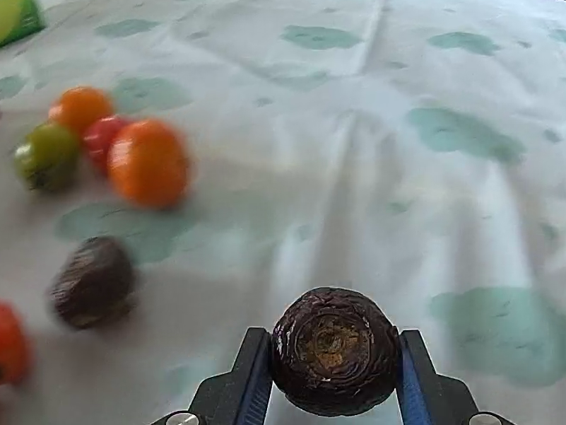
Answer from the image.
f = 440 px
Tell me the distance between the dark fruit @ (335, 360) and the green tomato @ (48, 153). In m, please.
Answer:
The distance is about 0.172 m.
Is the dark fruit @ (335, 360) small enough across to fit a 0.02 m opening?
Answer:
no
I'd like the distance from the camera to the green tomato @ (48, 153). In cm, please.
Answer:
I'd say 17.8 cm.
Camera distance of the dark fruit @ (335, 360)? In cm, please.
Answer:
I'd estimate 10.6 cm.
